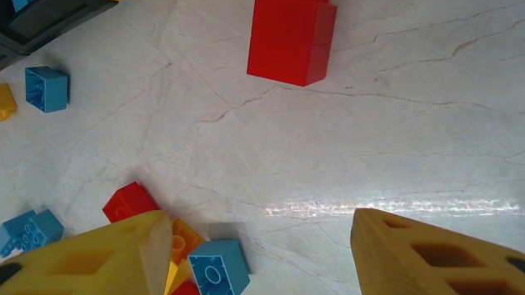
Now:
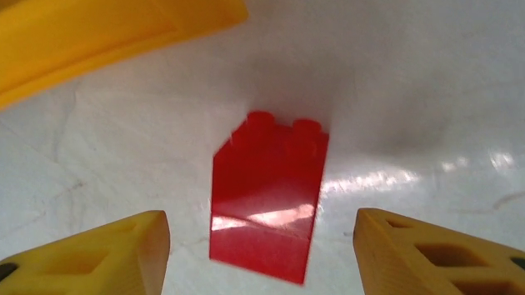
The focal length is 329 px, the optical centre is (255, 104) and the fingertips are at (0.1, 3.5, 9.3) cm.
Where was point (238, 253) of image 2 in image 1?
[265, 66]
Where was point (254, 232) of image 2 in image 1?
[276, 47]
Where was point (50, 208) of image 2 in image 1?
[147, 86]
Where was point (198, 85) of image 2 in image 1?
out of view
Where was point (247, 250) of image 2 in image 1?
[270, 62]
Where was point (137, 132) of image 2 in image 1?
[212, 19]
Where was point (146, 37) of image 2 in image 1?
out of view
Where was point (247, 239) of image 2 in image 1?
[271, 54]
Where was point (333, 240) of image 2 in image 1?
[337, 92]
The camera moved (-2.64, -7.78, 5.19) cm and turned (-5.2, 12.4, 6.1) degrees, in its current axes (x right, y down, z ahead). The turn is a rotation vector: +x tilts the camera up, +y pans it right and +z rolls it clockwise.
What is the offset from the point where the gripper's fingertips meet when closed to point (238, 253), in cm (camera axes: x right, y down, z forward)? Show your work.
Match in image 1: (265, 66)
Lens distortion: small
With the camera's turn undone = (265, 66) rotated by (5.2, -12.4, -6.1) degrees = (187, 37)
Disparity in y = 37 − 253 = -216 px
Pixels from centre = 37 − 104 = -67 px
Depth = (focal length × move down − pixels from centre × move ahead) / disparity = (329 × (-7.78) − (-67) × 5.19) / (-216) = (-2559.62 − (-347.73)) / (-216) = -2211.89 / (-216) = 10.2 cm
Right of the camera = (x − centre x) × depth / focal length = (238 − 255) × 10.2 / 329 = -0.5 cm
Down from the camera = (y − centre y) × depth / focal length = (253 − 104) × 10.2 / 329 = 4.6 cm
From the fingertips = (right, down, depth) − fingertips = (-0.5, 4.6, 10.2) − (0.1, 3.5, 9.3) = (-0.6, 1.1, 0.9) cm
Between the fingers? maybe
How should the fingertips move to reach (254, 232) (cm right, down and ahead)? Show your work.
Match in image 1: (276, 47)
Lens distortion: small
With the camera's turn undone = (276, 47) rotated by (5.2, -12.4, -6.1) degrees = (196, 17)
Disparity in y = 17 − 232 = -215 px
Pixels from centre = 17 − 104 = -87 px
Depth = (focal length × move down − pixels from centre × move ahead) / disparity = (329 × (-7.78) − (-87) × 5.19) / (-215) = (-2559.62 − (-451.53)) / (-215) = -2108.09 / (-215) = 9.8 cm
Right of the camera = (x − centre x) × depth / focal length = (254 − 255) × 9.8 / 329 = 0.0 cm
Down from the camera = (y − centre y) × depth / focal length = (232 − 104) × 9.8 / 329 = 3.8 cm
From the fingertips = (right, down, depth) − fingertips = (0.0, 3.8, 9.8) − (0.1, 3.5, 9.3) = (-0.1, 0.3, 0.5) cm
Between the fingers? yes
